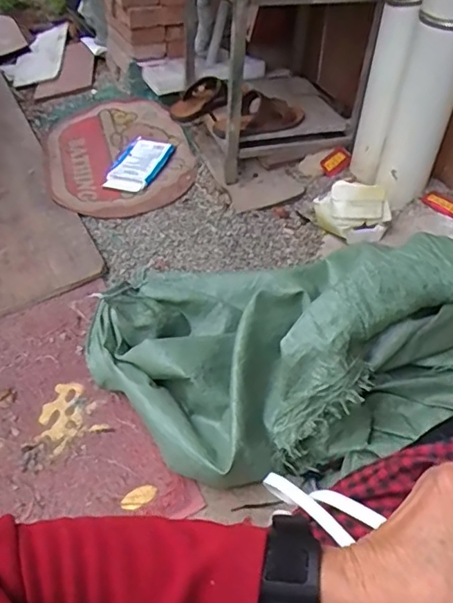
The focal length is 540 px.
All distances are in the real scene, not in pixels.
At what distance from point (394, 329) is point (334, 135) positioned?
72.6 centimetres

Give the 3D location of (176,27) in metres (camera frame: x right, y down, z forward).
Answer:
(-0.149, -0.809, 1.576)

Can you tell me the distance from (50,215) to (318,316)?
73.4 cm

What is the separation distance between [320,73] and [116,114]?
61.3 cm

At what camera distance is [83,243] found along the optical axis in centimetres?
118.3

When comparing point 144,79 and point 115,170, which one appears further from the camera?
point 144,79

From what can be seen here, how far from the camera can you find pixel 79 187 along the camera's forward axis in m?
1.32

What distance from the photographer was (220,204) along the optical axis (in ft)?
4.21

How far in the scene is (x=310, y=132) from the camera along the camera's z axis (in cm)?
136.1

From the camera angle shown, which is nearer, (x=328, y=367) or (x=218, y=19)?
(x=328, y=367)

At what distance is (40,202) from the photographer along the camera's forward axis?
1.28 m

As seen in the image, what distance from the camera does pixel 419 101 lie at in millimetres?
1057

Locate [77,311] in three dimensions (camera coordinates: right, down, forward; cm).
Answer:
(-29.4, 1.9, 105.5)

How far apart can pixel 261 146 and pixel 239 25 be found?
12.30 inches

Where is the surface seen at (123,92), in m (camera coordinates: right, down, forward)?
(-0.317, -0.642, 1.644)

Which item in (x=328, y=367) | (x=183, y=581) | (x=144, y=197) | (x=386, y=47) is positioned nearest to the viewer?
(x=183, y=581)

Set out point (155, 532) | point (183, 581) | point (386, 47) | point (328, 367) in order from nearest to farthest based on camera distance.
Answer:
point (183, 581)
point (155, 532)
point (328, 367)
point (386, 47)

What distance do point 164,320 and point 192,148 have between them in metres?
0.68

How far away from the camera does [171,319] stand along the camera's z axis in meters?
0.91

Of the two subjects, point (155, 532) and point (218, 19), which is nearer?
point (155, 532)

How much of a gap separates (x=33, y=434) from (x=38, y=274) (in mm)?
349

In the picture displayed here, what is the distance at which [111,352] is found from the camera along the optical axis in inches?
35.14

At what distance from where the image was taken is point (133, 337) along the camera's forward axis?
896 millimetres
